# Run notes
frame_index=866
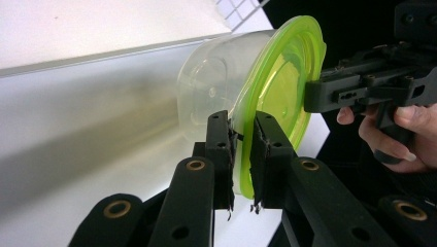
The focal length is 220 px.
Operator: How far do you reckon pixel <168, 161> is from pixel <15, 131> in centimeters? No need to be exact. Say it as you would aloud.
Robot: Eleven centimetres.
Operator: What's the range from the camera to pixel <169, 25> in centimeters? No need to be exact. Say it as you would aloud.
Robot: Twenty-five centimetres.
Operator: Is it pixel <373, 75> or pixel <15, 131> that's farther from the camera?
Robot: Pixel <373, 75>.
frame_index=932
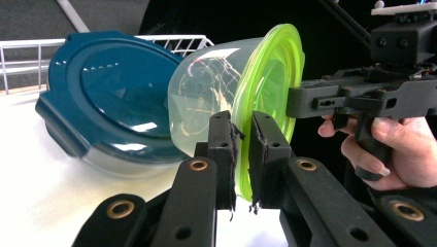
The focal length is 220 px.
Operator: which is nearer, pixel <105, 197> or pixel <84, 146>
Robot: Pixel <84, 146>.
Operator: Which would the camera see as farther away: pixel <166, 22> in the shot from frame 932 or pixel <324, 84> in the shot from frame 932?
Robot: Pixel <166, 22> in the shot from frame 932.
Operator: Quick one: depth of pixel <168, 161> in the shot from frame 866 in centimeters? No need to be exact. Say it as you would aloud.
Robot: Twenty-one centimetres.
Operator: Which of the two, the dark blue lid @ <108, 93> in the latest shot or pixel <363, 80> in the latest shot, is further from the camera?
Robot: Pixel <363, 80> in the latest shot.
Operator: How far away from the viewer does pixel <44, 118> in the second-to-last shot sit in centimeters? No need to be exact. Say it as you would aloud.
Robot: Sixteen centimetres.
